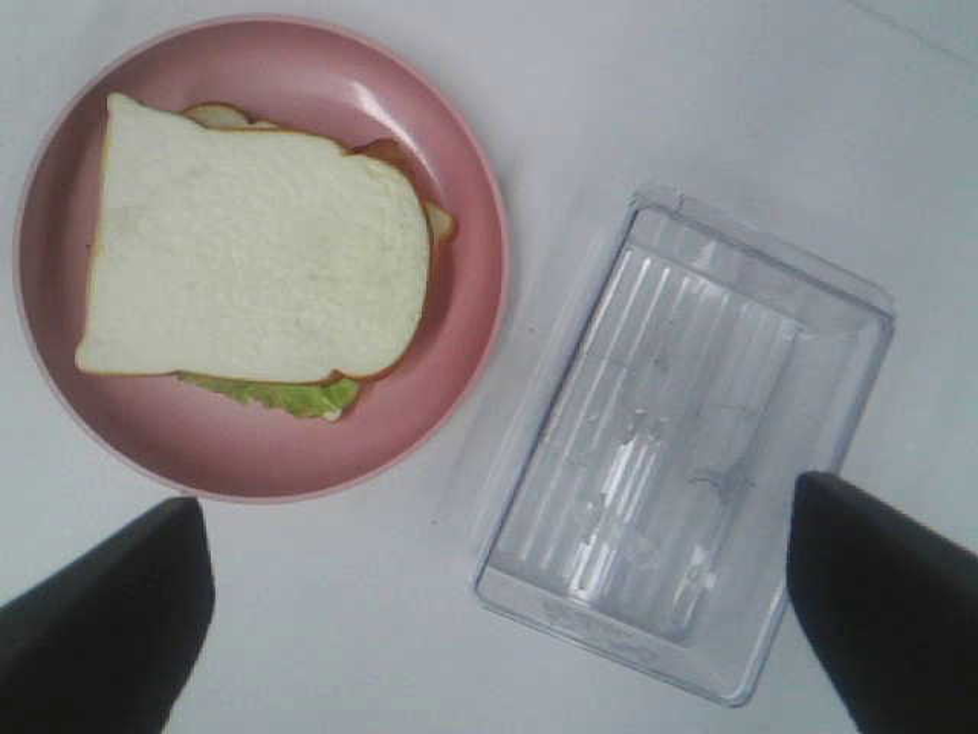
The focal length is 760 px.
### Estimate the camera's range to the slice at pixel column 260, row 256. Give it in centimetres.
31.4

### Would you mind estimating how wide the slice at pixel column 260, row 256 is in centimetres?
13.0

